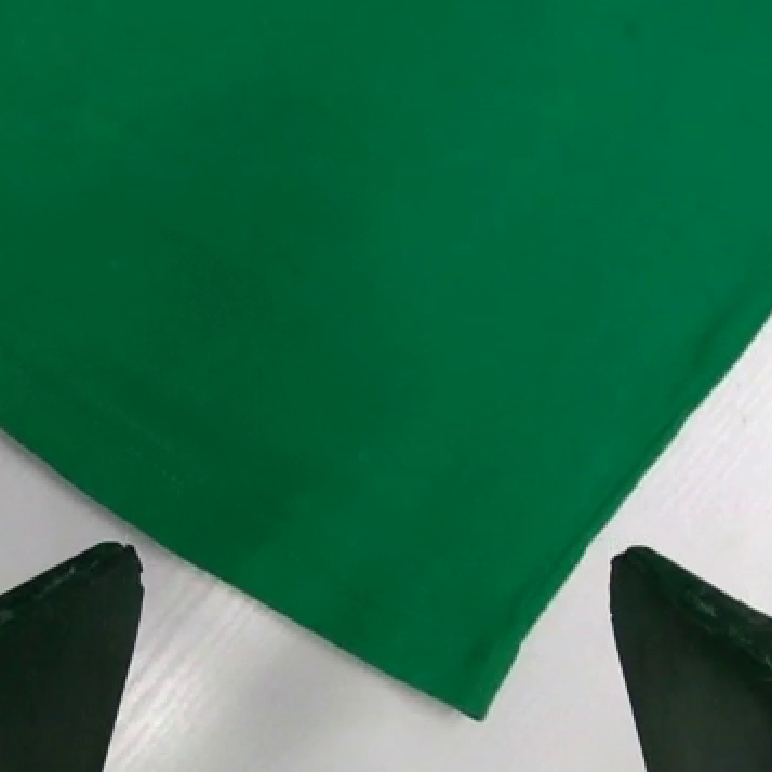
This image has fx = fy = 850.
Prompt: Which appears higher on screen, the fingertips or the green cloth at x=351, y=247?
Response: the green cloth at x=351, y=247

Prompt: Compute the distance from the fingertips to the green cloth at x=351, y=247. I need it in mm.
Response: 92 mm

